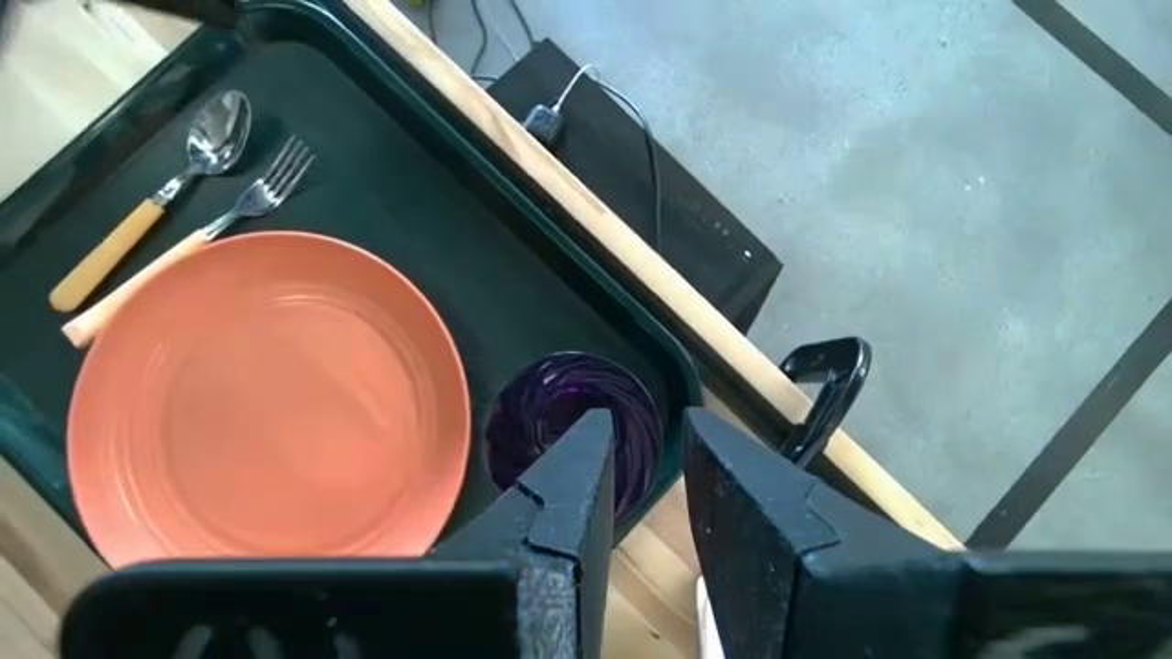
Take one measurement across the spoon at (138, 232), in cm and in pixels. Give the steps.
True span ≈ 18.6 cm
Edges: (76, 309), (247, 100)
Span in pixels = sqrt((247 - 76)^2 + (309 - 100)^2) = 270 px
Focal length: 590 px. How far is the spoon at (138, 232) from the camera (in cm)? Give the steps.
Distance = focal length * true span / span in pixels = 590 * 18.6 / 270 = 40.6 cm
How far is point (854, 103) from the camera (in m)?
1.357
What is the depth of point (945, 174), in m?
1.341
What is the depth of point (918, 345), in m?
1.288
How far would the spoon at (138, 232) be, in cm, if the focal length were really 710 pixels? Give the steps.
Distance = focal length * true span / span in pixels = 710 * 18.6 / 270 = 48.9 cm
